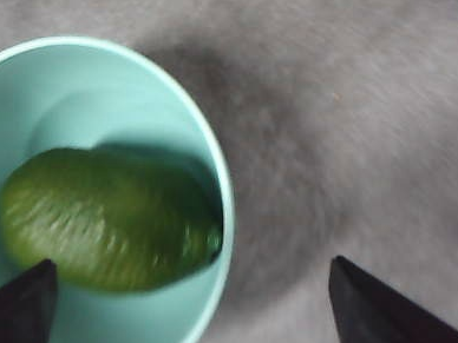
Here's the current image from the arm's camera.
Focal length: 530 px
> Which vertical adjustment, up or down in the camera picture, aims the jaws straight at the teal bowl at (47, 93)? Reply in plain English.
Up.
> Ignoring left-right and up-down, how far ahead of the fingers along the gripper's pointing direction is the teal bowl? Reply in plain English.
Roughly 3.7 inches.
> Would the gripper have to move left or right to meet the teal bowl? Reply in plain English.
Easy: left.
